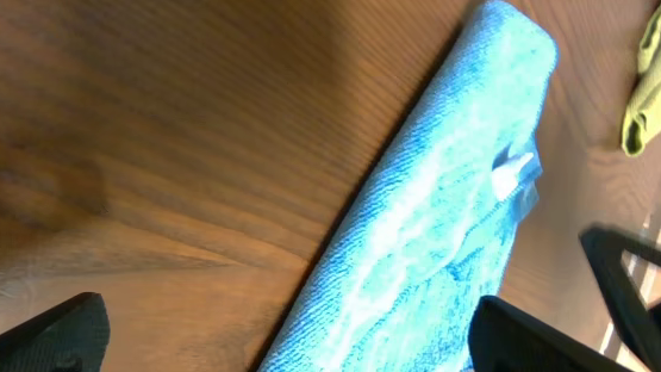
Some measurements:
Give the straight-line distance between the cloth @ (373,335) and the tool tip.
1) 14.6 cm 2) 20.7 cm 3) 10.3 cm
1)
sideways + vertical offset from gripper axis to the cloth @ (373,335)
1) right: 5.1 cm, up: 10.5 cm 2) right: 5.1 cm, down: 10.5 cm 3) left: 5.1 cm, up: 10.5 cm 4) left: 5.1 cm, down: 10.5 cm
2)
